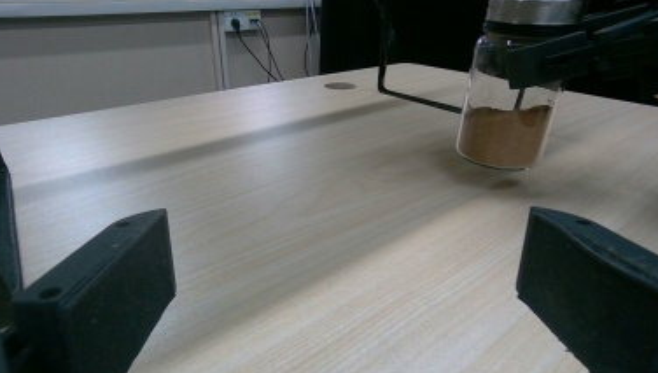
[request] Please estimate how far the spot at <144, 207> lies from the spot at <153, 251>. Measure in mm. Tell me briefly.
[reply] Best guess: 203 mm.
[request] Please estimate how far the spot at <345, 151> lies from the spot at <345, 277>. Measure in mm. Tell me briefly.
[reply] Best guess: 175 mm.
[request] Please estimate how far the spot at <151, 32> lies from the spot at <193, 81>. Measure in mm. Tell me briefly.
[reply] Best guess: 246 mm.
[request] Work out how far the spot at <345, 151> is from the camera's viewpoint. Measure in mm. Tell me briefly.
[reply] Roughly 354 mm from the viewpoint.
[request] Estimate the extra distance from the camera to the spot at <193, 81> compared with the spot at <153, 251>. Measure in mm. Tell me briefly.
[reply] Around 1547 mm, I think.
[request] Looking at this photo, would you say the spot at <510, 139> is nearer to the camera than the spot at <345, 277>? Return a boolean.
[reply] false
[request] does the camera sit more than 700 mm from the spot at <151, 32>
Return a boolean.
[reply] true
